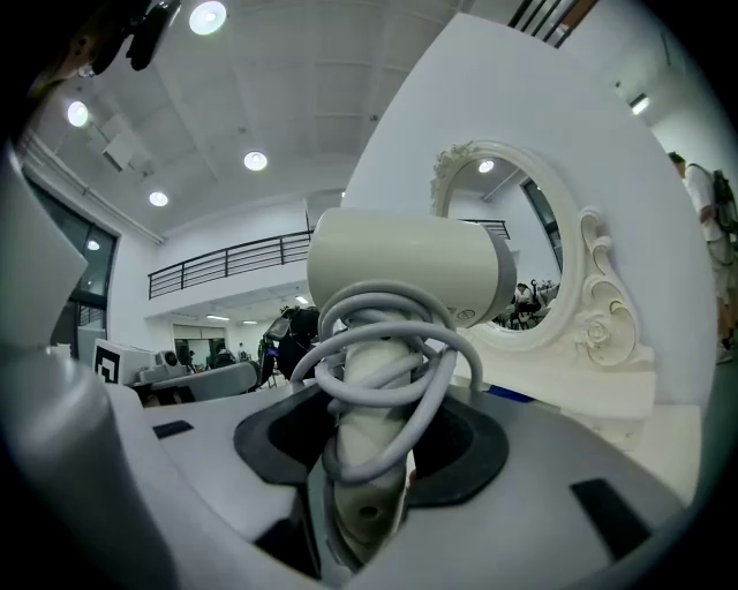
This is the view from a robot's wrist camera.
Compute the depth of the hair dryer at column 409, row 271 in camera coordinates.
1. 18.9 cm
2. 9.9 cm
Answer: 2
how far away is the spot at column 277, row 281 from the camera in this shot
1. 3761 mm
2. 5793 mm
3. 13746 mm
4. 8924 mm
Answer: 1
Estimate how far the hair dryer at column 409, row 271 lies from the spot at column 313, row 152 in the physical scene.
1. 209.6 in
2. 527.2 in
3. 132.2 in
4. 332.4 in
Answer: 1
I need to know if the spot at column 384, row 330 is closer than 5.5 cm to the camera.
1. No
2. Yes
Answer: 1
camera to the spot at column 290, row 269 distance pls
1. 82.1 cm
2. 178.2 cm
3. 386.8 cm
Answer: 3
